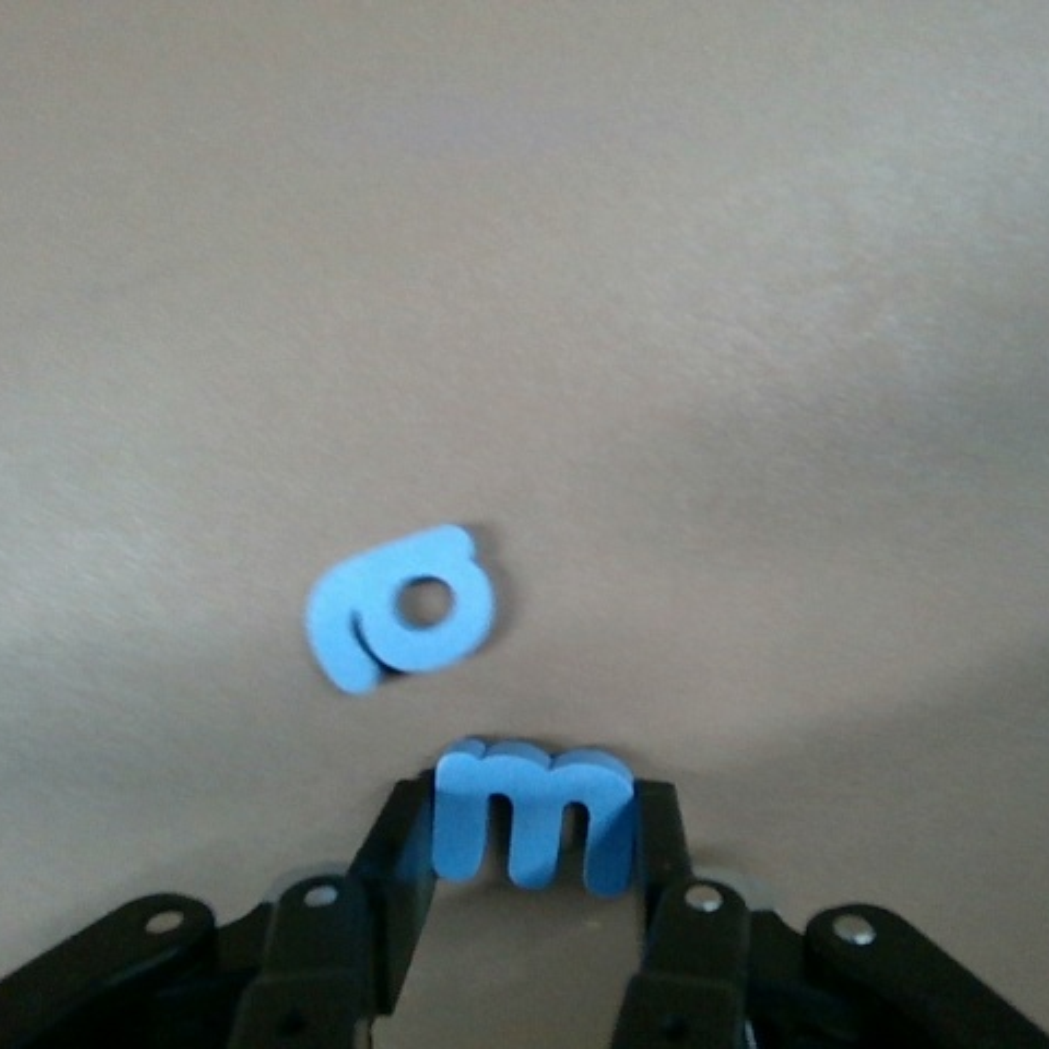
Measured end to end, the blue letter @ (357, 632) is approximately three centimetres.
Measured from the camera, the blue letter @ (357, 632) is fifteen centimetres away.
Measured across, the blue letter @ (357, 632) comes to two centimetres.
